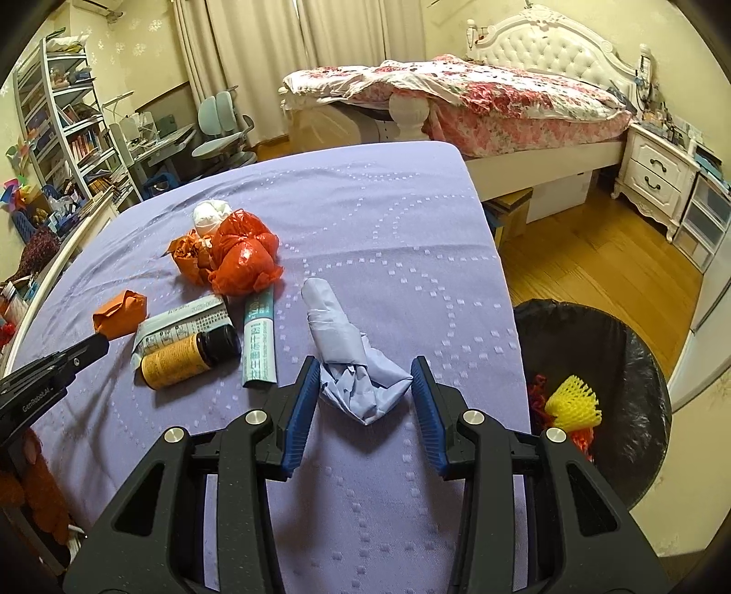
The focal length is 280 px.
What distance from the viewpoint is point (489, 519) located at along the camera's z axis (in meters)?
0.04

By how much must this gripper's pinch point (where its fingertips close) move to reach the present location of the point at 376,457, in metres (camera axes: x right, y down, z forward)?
(0.003, 0.034, -0.021)

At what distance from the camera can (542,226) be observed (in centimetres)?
110.5

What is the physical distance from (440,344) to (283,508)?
0.369ft

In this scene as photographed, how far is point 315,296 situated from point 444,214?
0.451 ft

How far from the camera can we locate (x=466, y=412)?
0.08 meters

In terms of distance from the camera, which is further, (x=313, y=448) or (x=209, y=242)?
(x=209, y=242)

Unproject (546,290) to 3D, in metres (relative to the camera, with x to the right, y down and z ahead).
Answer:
(0.652, -0.016, 0.877)

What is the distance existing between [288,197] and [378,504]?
288mm

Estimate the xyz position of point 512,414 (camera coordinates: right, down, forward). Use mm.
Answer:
(67, 55, 109)

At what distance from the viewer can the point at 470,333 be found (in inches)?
5.59

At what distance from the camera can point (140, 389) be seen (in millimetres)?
146

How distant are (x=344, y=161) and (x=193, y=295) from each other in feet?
0.79

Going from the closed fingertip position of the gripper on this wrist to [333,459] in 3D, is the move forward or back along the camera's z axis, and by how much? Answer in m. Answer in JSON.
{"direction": "back", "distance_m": 0.019}

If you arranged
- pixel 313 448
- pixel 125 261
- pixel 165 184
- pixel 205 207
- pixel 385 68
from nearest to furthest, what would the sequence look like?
pixel 313 448, pixel 205 207, pixel 125 261, pixel 385 68, pixel 165 184

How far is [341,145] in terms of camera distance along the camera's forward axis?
1038 millimetres

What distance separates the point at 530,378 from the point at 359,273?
0.26 metres

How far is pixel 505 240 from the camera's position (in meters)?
1.03

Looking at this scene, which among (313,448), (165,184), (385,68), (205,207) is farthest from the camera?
(165,184)

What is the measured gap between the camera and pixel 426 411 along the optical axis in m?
0.09

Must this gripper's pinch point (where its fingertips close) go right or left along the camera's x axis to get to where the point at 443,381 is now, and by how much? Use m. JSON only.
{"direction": "right", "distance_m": 0.036}

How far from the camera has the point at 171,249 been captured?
20.8 centimetres

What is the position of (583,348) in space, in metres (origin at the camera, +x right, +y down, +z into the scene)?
(0.280, 0.069, 0.282)

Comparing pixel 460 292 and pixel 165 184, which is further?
pixel 165 184

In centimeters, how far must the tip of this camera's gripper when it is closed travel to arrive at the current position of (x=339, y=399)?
2.4

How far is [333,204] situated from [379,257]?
95 mm

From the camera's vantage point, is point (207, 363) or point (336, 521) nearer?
point (336, 521)
